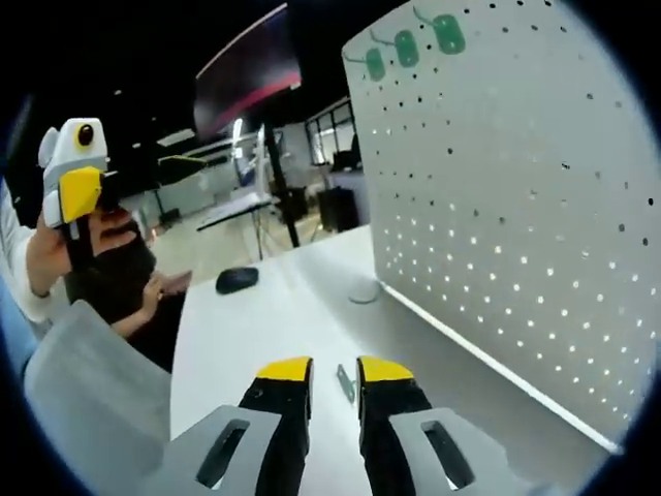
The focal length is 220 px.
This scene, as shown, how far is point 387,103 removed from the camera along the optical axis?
7.39 inches

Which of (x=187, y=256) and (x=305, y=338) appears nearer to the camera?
(x=305, y=338)

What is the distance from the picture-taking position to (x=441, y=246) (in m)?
0.20

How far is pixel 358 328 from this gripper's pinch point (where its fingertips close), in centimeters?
15.0

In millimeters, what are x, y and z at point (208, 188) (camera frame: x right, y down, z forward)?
(-3020, -1603, 4423)

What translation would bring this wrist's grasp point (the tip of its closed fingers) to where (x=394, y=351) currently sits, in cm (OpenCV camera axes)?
(5.7, 5.5, 9.9)

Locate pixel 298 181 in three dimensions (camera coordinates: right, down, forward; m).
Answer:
(-0.786, -1.642, 4.599)

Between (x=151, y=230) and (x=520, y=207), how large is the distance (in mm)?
5999

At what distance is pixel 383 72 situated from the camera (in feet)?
0.55

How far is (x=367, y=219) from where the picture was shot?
241.5cm

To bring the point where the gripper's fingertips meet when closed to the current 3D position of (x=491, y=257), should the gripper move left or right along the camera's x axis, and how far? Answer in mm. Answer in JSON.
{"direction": "right", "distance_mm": 122}

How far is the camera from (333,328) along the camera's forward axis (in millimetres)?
280

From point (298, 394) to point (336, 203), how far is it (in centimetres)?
246.1

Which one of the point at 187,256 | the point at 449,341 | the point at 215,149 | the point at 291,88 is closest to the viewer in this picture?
the point at 449,341

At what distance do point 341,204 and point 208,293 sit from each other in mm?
2196

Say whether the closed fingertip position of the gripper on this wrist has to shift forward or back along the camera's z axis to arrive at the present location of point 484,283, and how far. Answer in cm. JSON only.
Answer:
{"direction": "forward", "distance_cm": 3.8}

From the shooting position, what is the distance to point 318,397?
0.19 meters

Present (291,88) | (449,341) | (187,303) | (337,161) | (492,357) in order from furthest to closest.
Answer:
(337,161) > (291,88) > (187,303) > (449,341) > (492,357)

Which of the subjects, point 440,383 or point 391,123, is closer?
point 440,383

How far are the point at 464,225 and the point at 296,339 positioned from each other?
23.6cm

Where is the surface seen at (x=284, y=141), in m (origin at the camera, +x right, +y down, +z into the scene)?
(-1.122, -2.572, 4.339)

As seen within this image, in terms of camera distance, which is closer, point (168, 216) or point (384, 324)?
point (384, 324)

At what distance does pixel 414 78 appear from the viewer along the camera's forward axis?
5.64 inches

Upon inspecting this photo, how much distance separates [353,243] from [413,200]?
303 mm

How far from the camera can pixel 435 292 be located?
0.23 meters

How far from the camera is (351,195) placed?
2467 mm

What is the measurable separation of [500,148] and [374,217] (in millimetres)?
201
